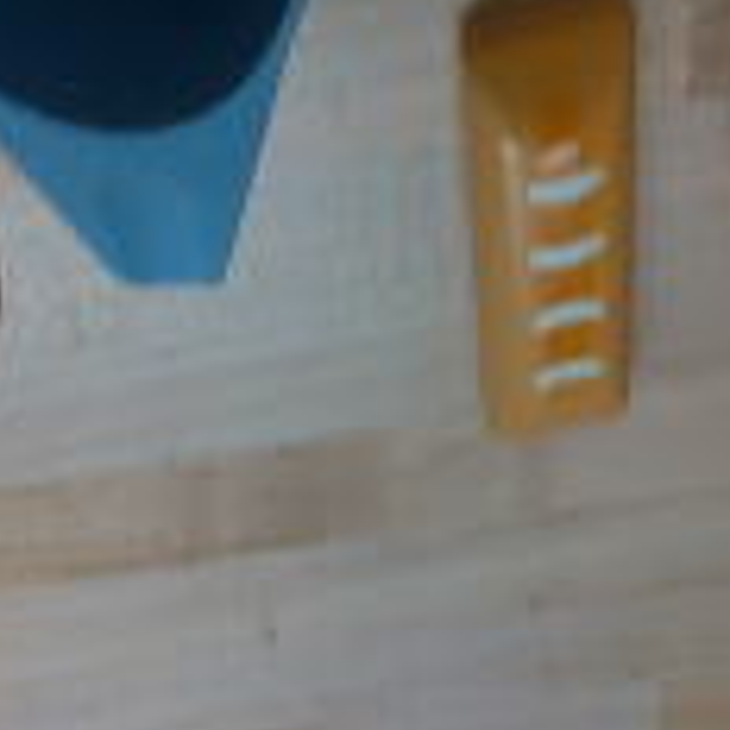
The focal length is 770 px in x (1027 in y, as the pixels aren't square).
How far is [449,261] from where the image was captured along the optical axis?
0.238 metres

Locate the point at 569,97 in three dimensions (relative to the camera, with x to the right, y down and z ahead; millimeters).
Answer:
(53, -52, 202)

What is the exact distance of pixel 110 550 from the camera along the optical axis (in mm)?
278

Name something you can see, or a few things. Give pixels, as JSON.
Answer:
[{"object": "blue cup", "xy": [129, 103]}]

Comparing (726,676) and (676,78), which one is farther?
(726,676)

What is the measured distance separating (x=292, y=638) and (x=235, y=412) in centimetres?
7.7

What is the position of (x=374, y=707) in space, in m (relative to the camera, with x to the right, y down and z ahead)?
(0.004, 0.102, 0.308)

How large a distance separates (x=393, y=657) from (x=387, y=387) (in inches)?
3.57

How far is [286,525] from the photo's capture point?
0.274m

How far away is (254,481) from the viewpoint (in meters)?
0.267

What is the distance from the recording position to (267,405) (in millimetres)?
256

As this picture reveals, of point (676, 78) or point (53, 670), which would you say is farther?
point (53, 670)

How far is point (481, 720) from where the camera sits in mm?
312

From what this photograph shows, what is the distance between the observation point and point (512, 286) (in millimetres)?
221

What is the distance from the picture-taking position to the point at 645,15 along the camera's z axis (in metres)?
0.210

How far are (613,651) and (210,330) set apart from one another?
0.178m

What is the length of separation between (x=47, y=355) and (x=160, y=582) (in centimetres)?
7.5
